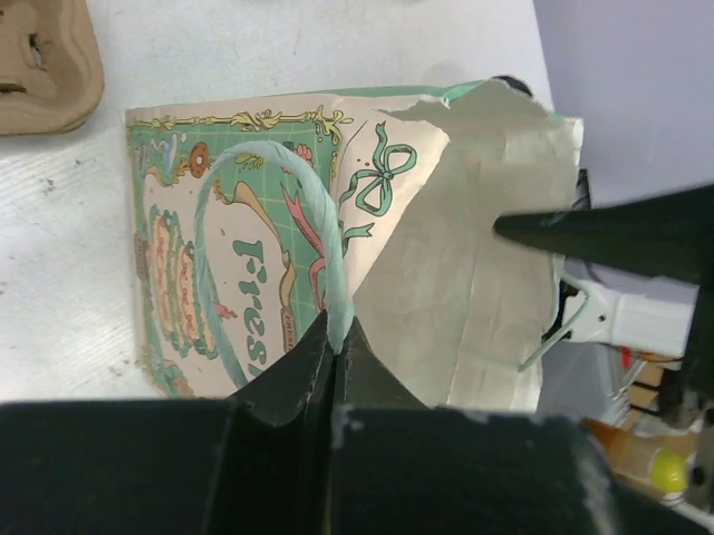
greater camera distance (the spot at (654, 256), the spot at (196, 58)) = spot at (196, 58)
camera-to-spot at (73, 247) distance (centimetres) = 32.9
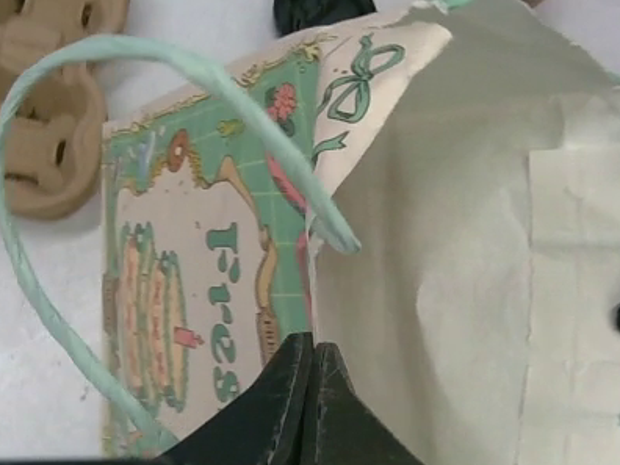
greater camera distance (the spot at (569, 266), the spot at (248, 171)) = spot at (569, 266)
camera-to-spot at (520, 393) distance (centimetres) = 26.5
